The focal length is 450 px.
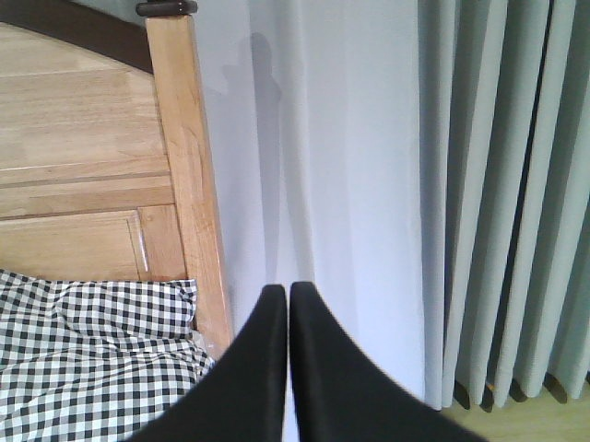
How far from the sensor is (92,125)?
2.372 ft

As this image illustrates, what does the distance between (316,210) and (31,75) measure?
0.511 m

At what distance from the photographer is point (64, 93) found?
70.5 centimetres

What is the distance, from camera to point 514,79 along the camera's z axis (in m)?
0.931

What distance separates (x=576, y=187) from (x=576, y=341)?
0.441 metres

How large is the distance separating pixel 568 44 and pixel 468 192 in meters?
0.337

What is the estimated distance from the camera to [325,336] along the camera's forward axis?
0.294ft

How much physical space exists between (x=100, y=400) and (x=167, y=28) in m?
0.518

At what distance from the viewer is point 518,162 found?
97.4 centimetres

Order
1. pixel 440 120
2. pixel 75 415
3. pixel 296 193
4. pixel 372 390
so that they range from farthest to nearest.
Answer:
pixel 440 120 > pixel 296 193 > pixel 75 415 > pixel 372 390

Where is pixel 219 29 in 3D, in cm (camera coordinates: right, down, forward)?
(-11.5, -30.0, 80.2)

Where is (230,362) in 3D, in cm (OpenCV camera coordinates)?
(-1.0, 2.9, 8.1)

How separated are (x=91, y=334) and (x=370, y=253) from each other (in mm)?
524

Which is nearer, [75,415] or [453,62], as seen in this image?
[75,415]

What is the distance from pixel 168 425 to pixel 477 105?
3.199 feet

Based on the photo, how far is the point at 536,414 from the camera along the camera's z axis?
1.223 metres

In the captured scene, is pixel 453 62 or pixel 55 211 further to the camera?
pixel 453 62

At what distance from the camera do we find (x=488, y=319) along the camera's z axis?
112.9cm

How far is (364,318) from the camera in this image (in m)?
0.954

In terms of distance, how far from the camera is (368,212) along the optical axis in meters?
0.897

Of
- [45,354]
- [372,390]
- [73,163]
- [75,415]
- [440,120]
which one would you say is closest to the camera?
[372,390]

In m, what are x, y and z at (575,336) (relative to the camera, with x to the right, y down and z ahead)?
(0.744, 0.349, 1.187)

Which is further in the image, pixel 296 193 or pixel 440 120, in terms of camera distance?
pixel 440 120
